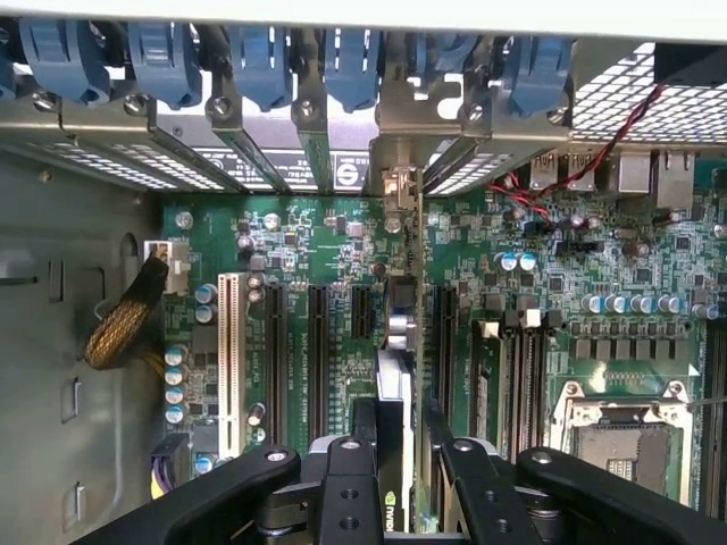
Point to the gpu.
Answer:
[398,330]

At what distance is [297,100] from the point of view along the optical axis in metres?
0.104

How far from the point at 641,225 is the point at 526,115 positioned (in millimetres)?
158

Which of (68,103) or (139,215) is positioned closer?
(68,103)

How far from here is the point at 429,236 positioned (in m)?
0.220

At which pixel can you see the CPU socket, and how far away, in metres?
[625, 438], 0.227 metres

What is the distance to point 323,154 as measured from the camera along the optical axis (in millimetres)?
138

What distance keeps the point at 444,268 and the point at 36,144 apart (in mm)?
166

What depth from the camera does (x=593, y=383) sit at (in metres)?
0.226

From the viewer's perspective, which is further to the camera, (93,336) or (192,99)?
(93,336)

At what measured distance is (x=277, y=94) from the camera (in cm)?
9.8

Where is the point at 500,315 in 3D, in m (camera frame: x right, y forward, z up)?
(0.068, 0.221, -0.019)

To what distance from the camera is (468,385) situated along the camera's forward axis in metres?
0.223

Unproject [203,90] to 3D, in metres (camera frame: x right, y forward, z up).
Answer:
(-0.037, 0.102, 0.043)

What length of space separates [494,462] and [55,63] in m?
0.129

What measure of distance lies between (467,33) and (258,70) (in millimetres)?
45

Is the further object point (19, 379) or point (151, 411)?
point (151, 411)

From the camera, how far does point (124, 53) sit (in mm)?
100

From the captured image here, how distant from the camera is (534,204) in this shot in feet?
0.659
